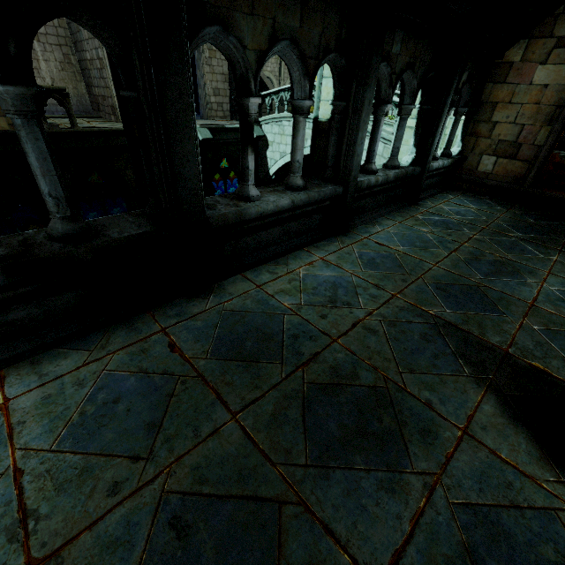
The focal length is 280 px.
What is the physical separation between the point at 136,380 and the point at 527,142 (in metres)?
10.9

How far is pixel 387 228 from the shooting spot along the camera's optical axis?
19.9 ft

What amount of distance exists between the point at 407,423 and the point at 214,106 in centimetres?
1839

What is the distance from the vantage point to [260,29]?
3135 millimetres

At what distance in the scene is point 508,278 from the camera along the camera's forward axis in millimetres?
4555

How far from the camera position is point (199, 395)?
2527mm

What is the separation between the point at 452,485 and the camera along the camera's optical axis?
204 cm

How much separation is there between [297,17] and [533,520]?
5.19 meters

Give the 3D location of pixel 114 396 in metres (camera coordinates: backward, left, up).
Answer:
(-2.47, 1.47, -1.00)

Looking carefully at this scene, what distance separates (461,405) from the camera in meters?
2.58

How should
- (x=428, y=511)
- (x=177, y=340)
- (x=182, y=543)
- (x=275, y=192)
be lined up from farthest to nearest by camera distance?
(x=275, y=192), (x=177, y=340), (x=428, y=511), (x=182, y=543)

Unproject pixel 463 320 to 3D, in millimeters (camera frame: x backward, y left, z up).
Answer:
(-3598, -2310, -489)

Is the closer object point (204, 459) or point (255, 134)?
point (204, 459)

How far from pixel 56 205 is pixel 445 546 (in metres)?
3.97

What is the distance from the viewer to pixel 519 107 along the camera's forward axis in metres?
7.81

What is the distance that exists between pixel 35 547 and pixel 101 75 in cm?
1598

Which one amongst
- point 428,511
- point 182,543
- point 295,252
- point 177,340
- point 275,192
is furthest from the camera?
point 295,252

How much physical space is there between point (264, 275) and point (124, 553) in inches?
124

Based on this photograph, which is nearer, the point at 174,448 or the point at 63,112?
the point at 174,448

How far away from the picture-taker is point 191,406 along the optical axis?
2.43 meters

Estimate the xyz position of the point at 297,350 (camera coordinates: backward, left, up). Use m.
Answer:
(-3.04, -0.17, -0.73)

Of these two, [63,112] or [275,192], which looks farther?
[63,112]

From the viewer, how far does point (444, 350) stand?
3143 mm
